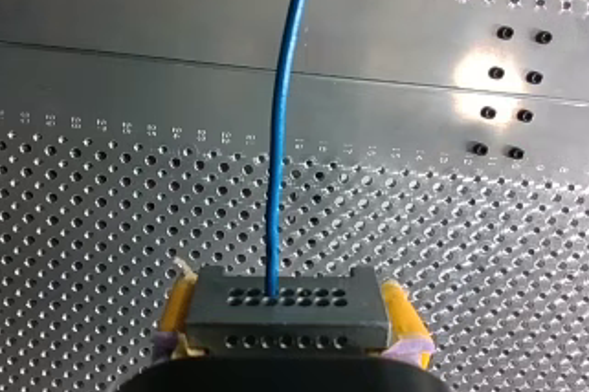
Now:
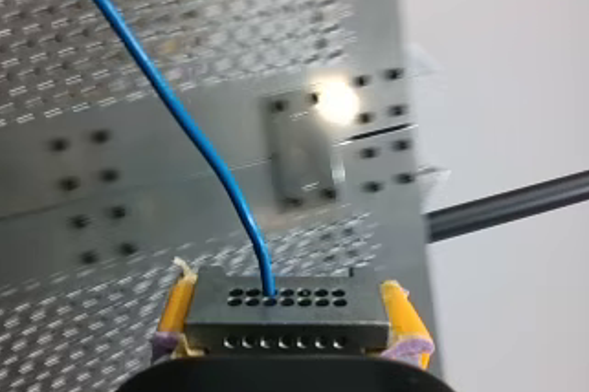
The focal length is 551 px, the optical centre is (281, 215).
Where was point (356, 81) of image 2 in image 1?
out of view
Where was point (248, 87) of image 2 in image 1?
out of view
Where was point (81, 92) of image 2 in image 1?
out of view
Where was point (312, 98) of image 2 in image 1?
out of view
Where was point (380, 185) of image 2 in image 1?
out of view
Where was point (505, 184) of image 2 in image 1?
out of view
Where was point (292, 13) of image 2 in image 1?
out of view
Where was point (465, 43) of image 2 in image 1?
out of view
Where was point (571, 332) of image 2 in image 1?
out of view
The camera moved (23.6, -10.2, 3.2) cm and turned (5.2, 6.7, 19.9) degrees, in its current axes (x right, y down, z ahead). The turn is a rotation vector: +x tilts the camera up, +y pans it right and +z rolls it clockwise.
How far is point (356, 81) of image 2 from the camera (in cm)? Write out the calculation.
Same point in image 1: out of view, so can't triangulate
Depth ≈ 46.0 cm
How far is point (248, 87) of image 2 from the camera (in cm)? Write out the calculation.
Same point in image 1: out of view, so can't triangulate
Depth ≈ 44.2 cm
